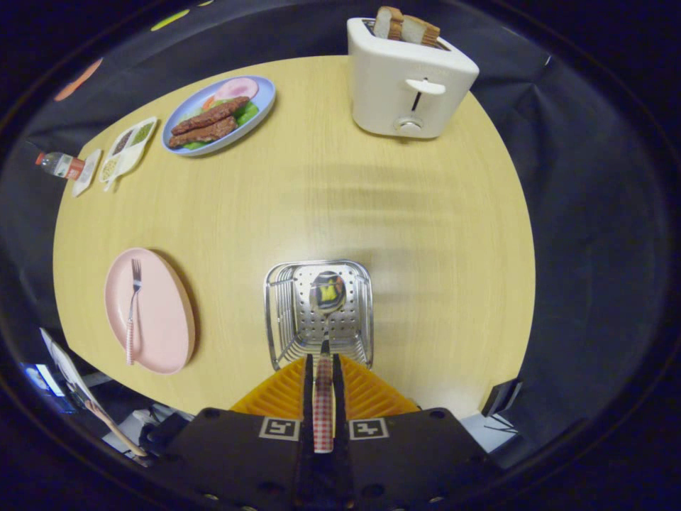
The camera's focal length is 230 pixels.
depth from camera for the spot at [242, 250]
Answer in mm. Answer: 267 mm.
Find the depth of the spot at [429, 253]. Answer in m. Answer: 0.268 m.
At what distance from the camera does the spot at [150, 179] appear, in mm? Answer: 271 mm.
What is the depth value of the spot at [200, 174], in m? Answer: 0.274 m.
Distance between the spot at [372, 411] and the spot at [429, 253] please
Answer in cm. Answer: 23.0 cm.
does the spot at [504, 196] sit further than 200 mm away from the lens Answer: Yes.
